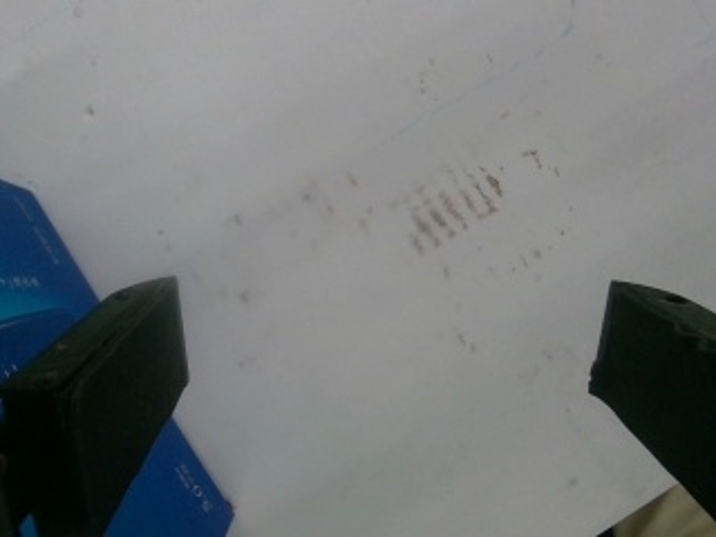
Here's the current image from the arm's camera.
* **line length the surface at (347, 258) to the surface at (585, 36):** 8.8 inches
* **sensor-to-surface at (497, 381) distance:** 12.8 inches
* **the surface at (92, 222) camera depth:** 12.0 inches
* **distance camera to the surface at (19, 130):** 11.8 inches
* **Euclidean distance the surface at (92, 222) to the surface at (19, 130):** 3.0 inches
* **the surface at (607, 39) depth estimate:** 13.3 inches
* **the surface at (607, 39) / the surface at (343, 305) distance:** 10.1 inches
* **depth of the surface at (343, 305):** 12.5 inches
